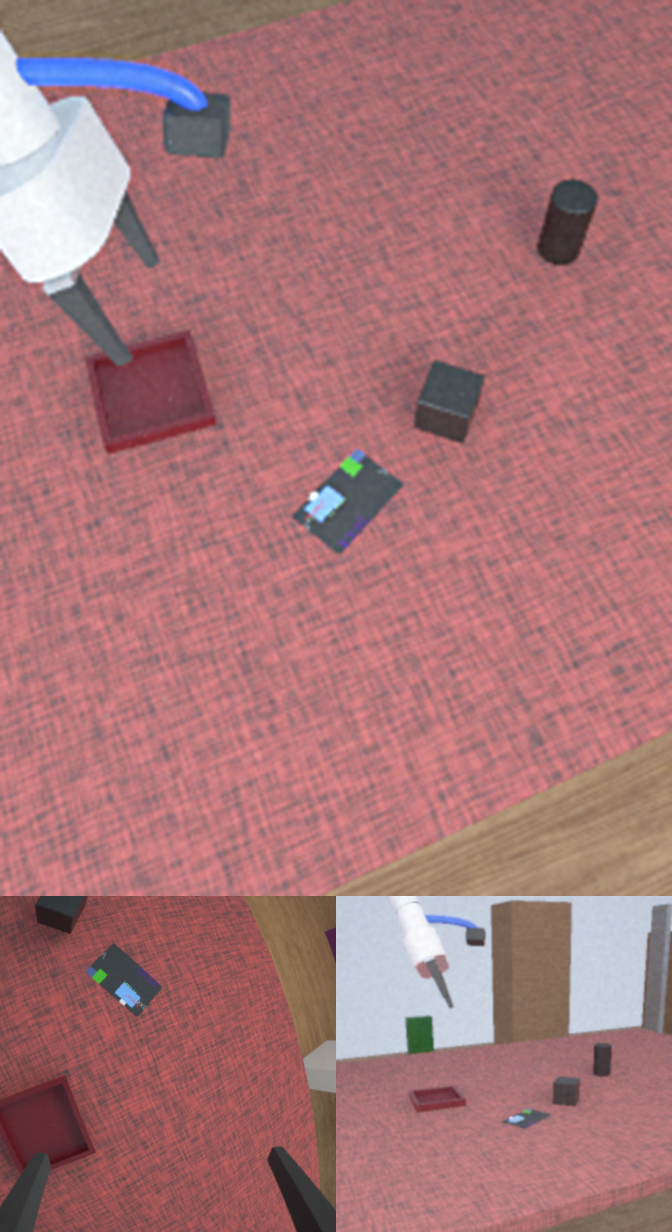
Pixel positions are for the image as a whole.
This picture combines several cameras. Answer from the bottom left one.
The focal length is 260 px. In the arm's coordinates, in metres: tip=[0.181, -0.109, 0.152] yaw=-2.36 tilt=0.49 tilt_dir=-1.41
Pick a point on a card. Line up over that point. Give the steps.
Card: pixel (123, 980)
Where the gripper would land: (95, 1091)
Offset right in the image ≈ 0.036 m
Offset up in the image ≈ 0.136 m
Image right, in the arm's axes = (cos(yaw), sin(yaw)) = (cos(-2.36), sin(-2.36)) = (-0.710, -0.704)
Image up, in the arm's axes = (-sin(yaw), cos(yaw)) = (0.704, -0.710)
Move = offset right × image right + offset up × image up = 0.036 × (-0.710, -0.704) + 0.136 × (0.704, -0.710) = (0.070, -0.122) m
New position = tip + move = (0.181, -0.109) + (0.070, -0.122) = (0.251, -0.231) m
Distance to move = √(0.070² + (-0.122)²) = 0.141 m
Lined up before moving (within 0.02 m)? 0.141 ≥ 0.02, so no
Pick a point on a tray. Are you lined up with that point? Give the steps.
Tray: pixel (43, 1125)
Where the gripper would land: (95, 1091)
Offset right in the image ≈ -0.066 m
Offset up in the image ≈ -0.038 m
Image right, in the arm's axes = (cos(yaw), sin(yaw)) = (cos(-2.36), sin(-2.36)) = (-0.710, -0.704)
Image up, in the arm's axes = (-sin(yaw), cos(yaw)) = (0.704, -0.710)
Move = offset right × image right + offset up × image up = -0.066 × (-0.710, -0.704) + (-0.038) × (0.704, -0.710) = (0.020, 0.073) m
New position = tip + move = (0.181, -0.109) + (0.020, 0.073) = (0.201, -0.036) m
Distance to move = √(0.020² + 0.073²) = 0.076 m
Lined up (within 0.02 m)? 0.076 ≥ 0.02, so no
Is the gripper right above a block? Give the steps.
Block: pixel (61, 904)
Where the gripper would land: (95, 1091)
Offset right in the image ≈ -0.047 m
Offset up in the image ≈ 0.211 m
Image right, in the arm's axes = (cos(yaw), sin(yaw)) = (cos(-2.36), sin(-2.36)) = (-0.710, -0.704)
Image up, in the arm's axes = (-sin(yaw), cos(yaw)) = (0.704, -0.710)
Move = offset right × image right + offset up × image up = -0.047 × (-0.710, -0.704) + 0.211 × (0.704, -0.710) = (0.182, -0.117) m
New position = tip + move = (0.181, -0.109) + (0.182, -0.117) = (0.363, -0.226) m
Distance to move = √(0.182² + (-0.117)²) = 0.216 m
Lined up (within 0.02 m)? 0.216 ≥ 0.02, so no
